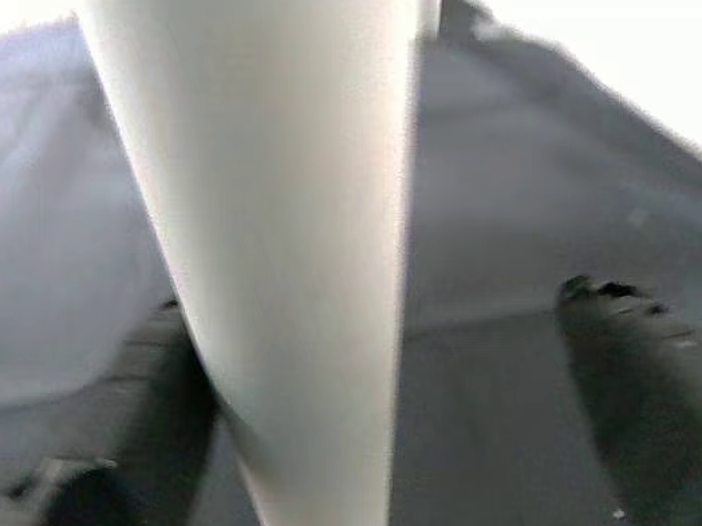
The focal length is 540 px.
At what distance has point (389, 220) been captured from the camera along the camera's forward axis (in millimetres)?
64

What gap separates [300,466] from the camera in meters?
0.08

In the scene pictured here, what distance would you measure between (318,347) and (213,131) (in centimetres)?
3.0

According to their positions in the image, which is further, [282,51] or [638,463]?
[638,463]

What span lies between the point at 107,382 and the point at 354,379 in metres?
0.03

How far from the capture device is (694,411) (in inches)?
2.57

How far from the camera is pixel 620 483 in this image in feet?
0.25

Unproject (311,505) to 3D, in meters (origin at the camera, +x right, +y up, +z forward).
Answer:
(-0.006, -0.039, 0.088)

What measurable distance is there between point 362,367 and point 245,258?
0.03m

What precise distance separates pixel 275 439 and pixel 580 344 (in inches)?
1.98

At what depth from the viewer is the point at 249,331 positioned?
65mm

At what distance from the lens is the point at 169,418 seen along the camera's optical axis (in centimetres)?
7.1

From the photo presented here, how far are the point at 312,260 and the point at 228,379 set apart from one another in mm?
24

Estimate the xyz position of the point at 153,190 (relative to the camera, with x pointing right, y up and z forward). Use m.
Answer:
(-0.021, 0.008, 0.058)

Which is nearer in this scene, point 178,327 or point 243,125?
point 243,125

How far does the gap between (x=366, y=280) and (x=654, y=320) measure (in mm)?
44

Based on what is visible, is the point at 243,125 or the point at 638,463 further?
the point at 638,463

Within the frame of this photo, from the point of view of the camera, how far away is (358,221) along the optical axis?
0.06m

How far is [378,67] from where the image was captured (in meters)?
0.05

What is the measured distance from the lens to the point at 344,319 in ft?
0.22

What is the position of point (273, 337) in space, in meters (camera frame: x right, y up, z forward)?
(-0.009, -0.009, 0.066)
